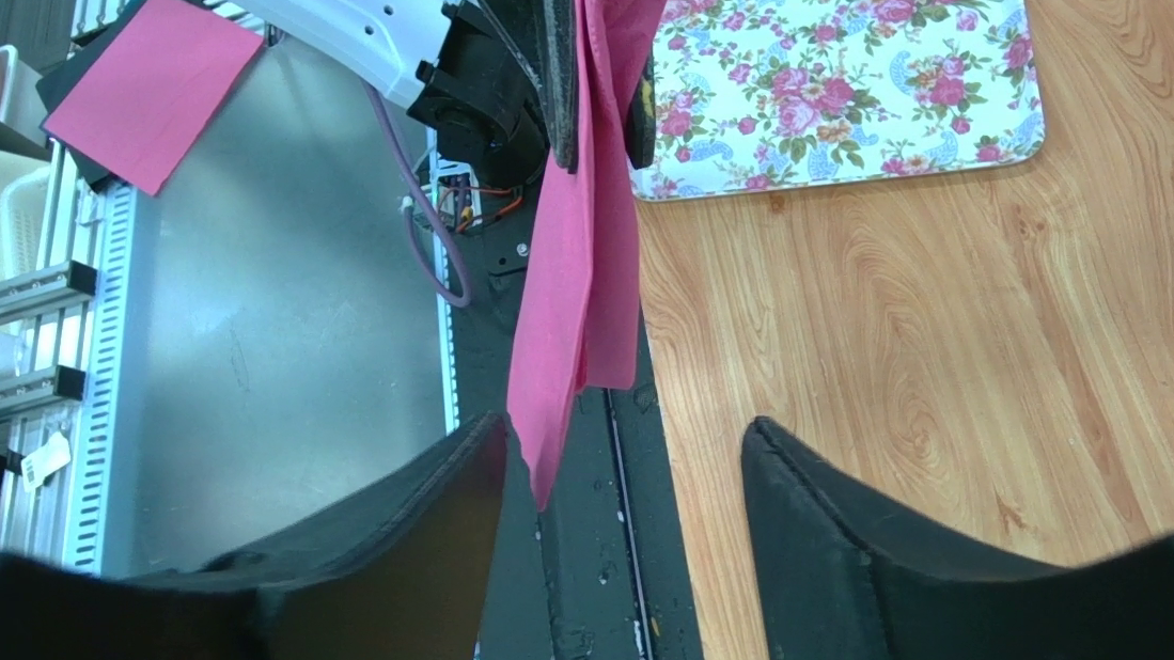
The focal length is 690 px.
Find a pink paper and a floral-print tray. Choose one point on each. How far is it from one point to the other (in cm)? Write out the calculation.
Pink paper: pixel (134, 114), depth ≈ 73.3 cm
Floral-print tray: pixel (846, 74), depth ≈ 53.2 cm
Offset across the image ≈ 70.0 cm
Depth offset = 73.3 − 53.2 = 20.1 cm
Total distance = √(offset across the image² + depth offset²) = √(70.0² + 20.1²) = 72.8 cm
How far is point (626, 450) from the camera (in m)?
0.499
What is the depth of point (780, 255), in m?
0.508
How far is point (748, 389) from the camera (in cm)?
48.6
